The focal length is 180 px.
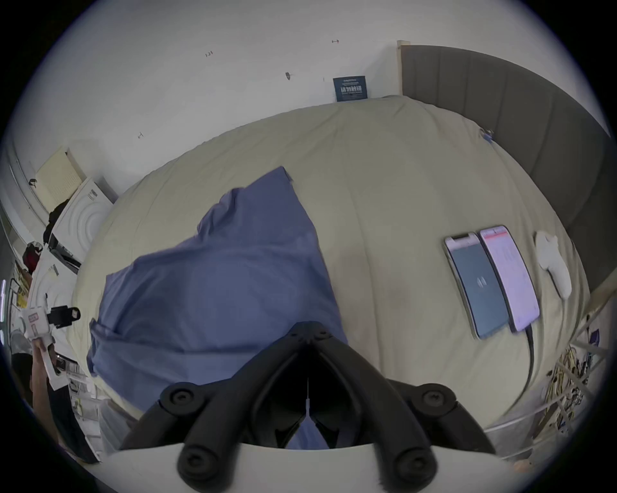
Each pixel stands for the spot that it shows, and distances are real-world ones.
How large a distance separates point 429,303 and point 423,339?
1.88 inches

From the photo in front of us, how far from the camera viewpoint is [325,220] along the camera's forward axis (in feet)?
0.987

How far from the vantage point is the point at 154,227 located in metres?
0.425

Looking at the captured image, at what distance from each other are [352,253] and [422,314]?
130mm

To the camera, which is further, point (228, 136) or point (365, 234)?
point (228, 136)

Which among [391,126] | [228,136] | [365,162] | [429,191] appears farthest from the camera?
[228,136]

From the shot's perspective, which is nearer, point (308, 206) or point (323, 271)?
point (323, 271)

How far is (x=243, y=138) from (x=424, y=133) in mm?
676

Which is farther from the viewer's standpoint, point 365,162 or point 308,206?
point 365,162

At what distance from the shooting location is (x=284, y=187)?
357 millimetres

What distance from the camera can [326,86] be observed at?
745mm

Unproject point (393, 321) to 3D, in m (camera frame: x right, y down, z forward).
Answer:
(0.105, 0.092, 0.197)

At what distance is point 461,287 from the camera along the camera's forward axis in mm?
192

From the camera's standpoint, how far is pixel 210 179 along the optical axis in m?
0.483

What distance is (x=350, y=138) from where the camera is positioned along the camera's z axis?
1.444ft

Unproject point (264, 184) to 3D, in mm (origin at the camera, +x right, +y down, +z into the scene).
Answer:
(-97, -136, 375)

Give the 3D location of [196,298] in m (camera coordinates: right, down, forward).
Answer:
(-0.194, 0.090, 0.270)

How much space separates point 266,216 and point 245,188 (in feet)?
0.402

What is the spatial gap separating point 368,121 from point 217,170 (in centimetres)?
52.0

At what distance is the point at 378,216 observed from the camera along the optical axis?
284mm

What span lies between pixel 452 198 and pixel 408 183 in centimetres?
9.4

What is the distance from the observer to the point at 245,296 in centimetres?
25.5

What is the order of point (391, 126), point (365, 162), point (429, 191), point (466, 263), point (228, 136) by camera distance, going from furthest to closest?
point (228, 136) → point (391, 126) → point (365, 162) → point (429, 191) → point (466, 263)
